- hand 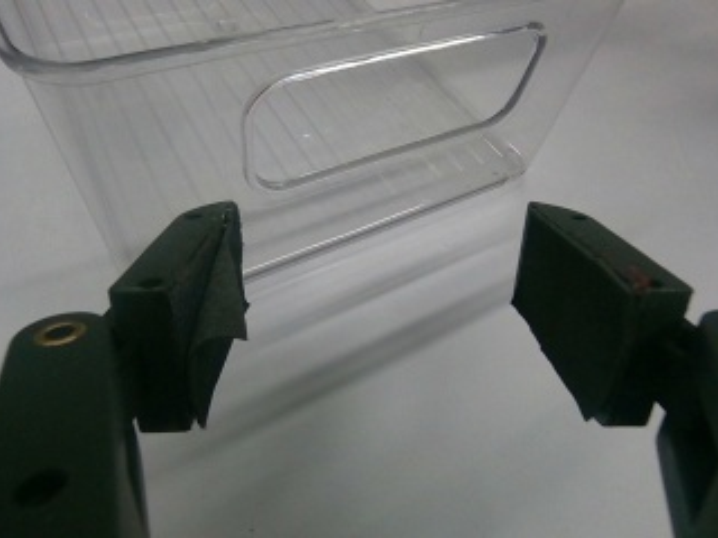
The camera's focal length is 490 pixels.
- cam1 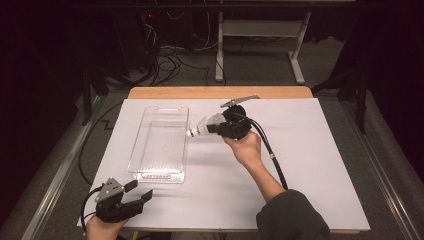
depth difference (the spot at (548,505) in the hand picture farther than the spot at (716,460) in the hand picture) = 63 millimetres
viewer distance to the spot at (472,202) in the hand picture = 184 millimetres
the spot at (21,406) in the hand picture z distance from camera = 59 millimetres
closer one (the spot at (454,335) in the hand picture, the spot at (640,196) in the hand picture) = the spot at (454,335) in the hand picture
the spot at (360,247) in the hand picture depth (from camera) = 164 millimetres
